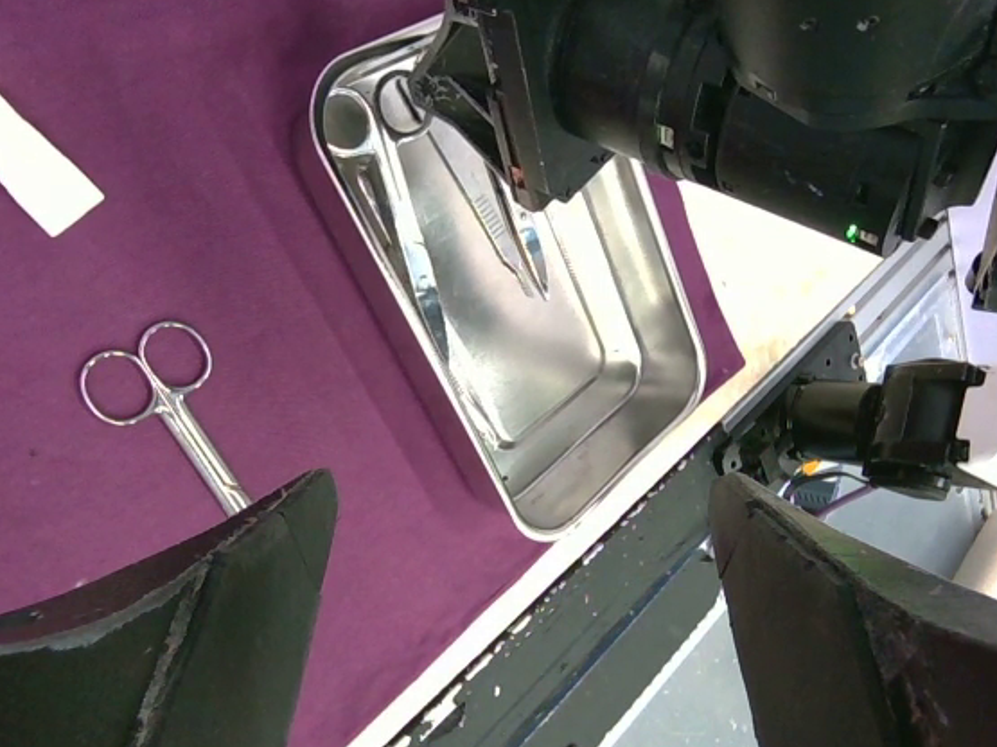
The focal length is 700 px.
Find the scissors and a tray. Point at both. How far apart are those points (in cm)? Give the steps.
Scissors: pixel (169, 399), depth ≈ 27.8 cm
Tray: pixel (539, 327), depth ≈ 39.2 cm
Difference in the image plane ≈ 15.6 cm
Depth difference = 39.2 - 27.8 = 11.4 cm
Total distance = √(difference in the image plane² + depth difference²) = √(15.6² + 11.4²) = 19.3 cm
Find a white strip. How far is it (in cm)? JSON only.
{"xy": [36, 175], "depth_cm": 24.4}
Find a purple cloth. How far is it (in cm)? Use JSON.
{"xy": [169, 78], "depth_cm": 26.7}
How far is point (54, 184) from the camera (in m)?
0.248
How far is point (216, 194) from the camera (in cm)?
28.2
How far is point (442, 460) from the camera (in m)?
0.360
